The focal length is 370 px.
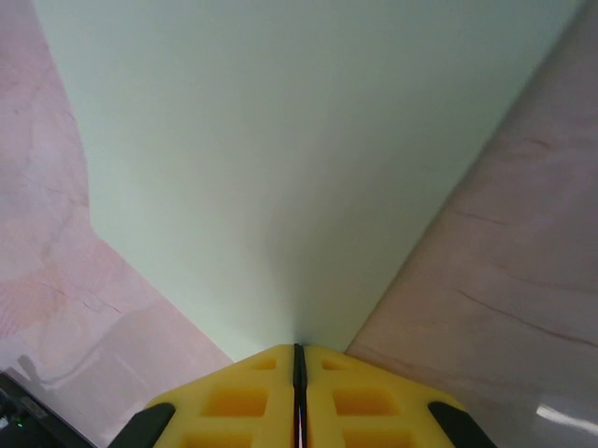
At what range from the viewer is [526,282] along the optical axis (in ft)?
0.183

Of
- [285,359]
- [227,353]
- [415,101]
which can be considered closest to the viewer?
[415,101]

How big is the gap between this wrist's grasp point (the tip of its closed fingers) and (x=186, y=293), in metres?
0.043

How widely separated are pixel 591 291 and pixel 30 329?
0.298 meters

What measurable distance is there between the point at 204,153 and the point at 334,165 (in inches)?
1.32

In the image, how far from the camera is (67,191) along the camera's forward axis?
0.428ft

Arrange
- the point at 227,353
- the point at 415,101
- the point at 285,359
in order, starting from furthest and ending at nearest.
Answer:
the point at 227,353 > the point at 285,359 > the point at 415,101

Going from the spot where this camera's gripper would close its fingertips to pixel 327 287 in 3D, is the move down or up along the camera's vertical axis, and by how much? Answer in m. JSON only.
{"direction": "up", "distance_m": 0.022}

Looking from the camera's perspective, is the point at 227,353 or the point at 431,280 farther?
the point at 227,353

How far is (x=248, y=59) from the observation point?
6.8cm

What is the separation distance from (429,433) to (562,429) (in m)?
0.027

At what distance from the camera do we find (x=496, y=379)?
0.214 ft

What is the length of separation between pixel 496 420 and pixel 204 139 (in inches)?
3.24

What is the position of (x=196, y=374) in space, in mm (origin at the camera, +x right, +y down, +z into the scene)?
(-35, 54, 132)

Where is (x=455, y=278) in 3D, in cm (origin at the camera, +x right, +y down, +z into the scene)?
(2.7, 0.9, 6.2)

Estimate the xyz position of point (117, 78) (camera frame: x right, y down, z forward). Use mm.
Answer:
(-44, -36, 90)

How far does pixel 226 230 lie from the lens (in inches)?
3.56

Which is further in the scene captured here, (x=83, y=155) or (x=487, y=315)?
(x=83, y=155)

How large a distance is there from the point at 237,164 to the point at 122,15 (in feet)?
0.139

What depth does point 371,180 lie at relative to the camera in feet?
0.208

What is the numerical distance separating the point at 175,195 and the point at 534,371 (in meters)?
0.086

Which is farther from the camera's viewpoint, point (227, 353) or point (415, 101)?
point (227, 353)

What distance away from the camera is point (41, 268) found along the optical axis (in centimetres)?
18.0

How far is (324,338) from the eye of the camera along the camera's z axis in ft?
0.283

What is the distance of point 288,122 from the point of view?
0.224 ft

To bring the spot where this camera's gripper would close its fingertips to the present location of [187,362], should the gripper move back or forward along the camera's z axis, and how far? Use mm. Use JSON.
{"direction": "forward", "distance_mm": 39}

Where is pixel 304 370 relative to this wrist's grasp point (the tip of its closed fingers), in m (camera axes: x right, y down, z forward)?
(0.000, -0.005, -0.017)
